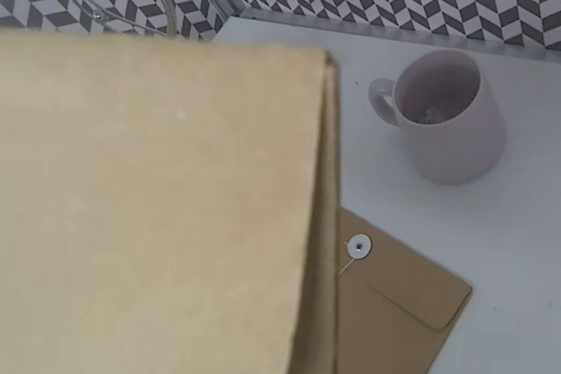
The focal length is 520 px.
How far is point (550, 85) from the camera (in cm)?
55.6
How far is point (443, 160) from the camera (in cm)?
50.4
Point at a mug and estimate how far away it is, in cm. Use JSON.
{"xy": [435, 102], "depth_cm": 55.4}
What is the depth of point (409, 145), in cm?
50.8
